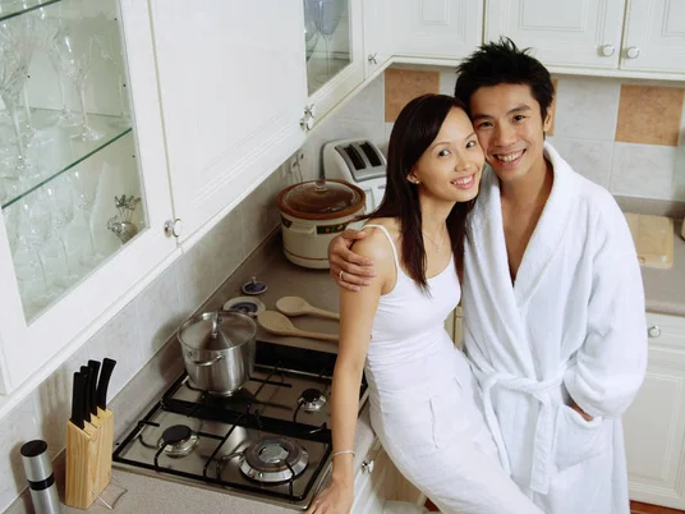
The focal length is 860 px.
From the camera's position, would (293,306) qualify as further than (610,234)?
Yes

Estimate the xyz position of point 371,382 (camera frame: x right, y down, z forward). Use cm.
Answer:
(6, 28, 192)

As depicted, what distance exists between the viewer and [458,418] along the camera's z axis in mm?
1918

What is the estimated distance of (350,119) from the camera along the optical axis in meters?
3.17

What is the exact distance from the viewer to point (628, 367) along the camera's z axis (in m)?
1.96

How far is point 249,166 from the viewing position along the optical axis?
5.60 ft

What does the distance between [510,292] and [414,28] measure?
1024mm

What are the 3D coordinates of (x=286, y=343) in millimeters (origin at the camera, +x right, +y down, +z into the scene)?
(-143, 223, 2225)

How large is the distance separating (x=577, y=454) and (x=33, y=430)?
125cm

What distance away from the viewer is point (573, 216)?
1922mm

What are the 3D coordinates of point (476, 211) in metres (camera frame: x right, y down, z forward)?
(0.32, -0.11, 2.04)

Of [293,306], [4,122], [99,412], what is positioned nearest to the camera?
[4,122]

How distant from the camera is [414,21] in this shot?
263 centimetres

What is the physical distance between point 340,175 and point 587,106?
0.87 m

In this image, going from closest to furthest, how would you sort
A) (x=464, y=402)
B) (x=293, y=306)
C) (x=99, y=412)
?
(x=99, y=412) → (x=464, y=402) → (x=293, y=306)

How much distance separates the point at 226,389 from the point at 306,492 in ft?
1.27

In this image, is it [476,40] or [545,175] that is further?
[476,40]

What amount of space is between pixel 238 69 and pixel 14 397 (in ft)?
2.43

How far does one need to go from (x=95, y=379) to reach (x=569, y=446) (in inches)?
44.5

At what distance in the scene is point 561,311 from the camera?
6.51ft

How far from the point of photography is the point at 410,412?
73.7 inches

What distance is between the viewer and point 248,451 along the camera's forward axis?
182cm

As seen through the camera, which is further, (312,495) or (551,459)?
(551,459)
